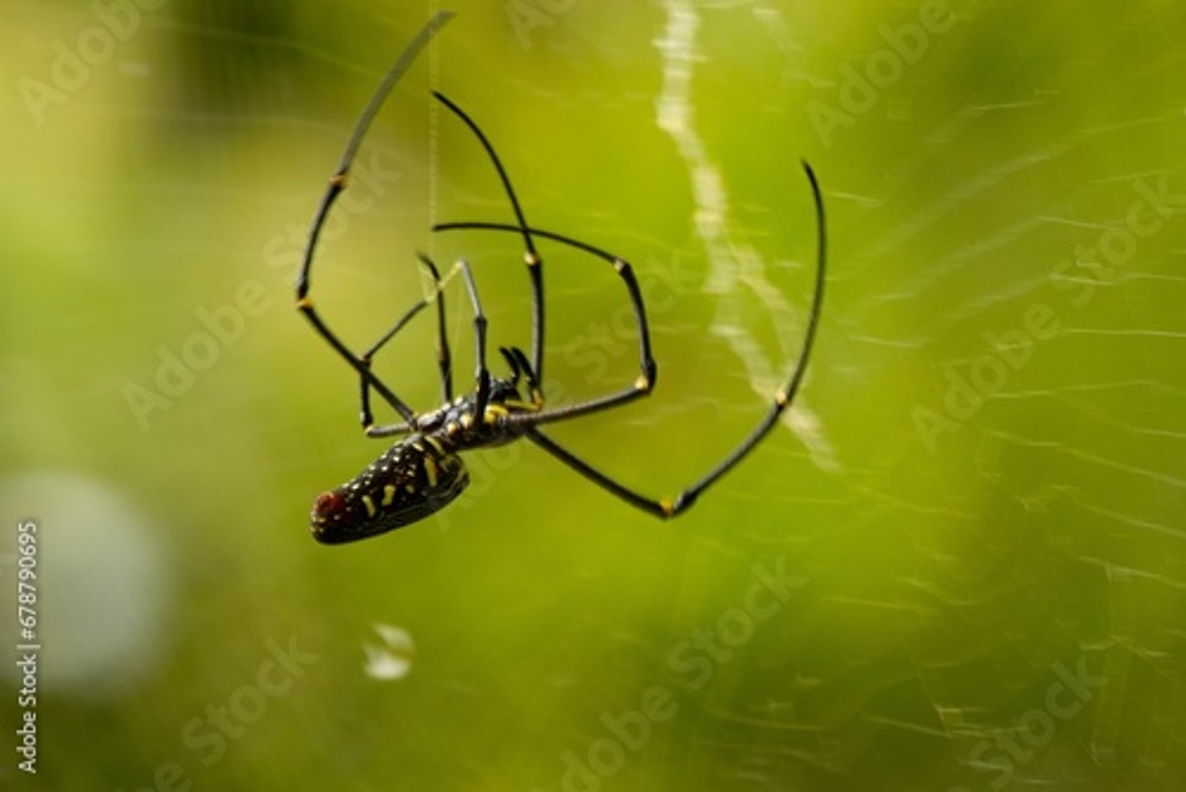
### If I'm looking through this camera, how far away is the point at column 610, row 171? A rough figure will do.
428 mm

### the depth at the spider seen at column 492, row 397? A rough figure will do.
313 mm

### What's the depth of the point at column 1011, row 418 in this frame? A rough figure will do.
413 mm

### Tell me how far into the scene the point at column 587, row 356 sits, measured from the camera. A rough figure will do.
422 mm

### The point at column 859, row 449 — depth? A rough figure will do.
425 mm

